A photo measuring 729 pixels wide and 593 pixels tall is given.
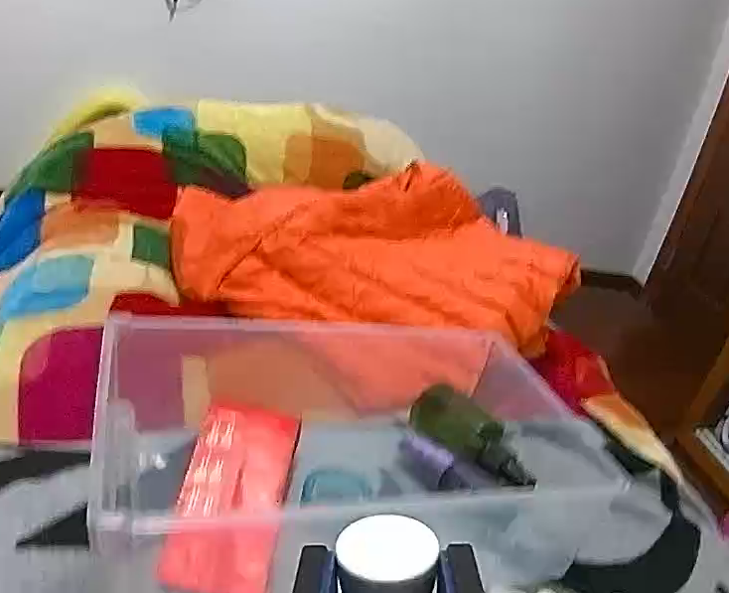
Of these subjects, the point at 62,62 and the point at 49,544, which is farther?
the point at 62,62

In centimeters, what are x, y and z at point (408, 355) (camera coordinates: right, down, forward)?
(2.9, 3.8, 40.0)

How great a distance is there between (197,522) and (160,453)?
149 millimetres

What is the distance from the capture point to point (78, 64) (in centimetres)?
152.0

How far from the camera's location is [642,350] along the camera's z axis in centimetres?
226.2

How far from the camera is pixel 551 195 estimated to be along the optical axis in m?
2.27

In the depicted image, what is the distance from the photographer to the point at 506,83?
1972 millimetres

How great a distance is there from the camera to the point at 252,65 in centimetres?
170.3

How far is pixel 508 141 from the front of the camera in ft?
6.89

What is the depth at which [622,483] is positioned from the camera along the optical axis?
0.933 ft

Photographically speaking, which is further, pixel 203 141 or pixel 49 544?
pixel 203 141

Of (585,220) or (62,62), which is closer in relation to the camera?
(62,62)

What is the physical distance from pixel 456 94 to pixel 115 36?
107.8 centimetres

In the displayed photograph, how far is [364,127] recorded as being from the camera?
42.02 inches

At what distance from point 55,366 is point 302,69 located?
146.9 cm

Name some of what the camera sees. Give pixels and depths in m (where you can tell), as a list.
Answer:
- red packet (229, 498)
- clear plastic box (111, 465)
- silver-white cap (385, 563): 0.105 m
- colourful quilt (73, 238): 0.739 m
- dark green bottle (470, 431): 0.372 m
- orange jacket (371, 247): 0.727 m

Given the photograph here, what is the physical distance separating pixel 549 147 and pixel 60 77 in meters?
1.66

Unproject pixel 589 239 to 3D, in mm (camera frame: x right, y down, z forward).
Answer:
(936, -262, 2448)
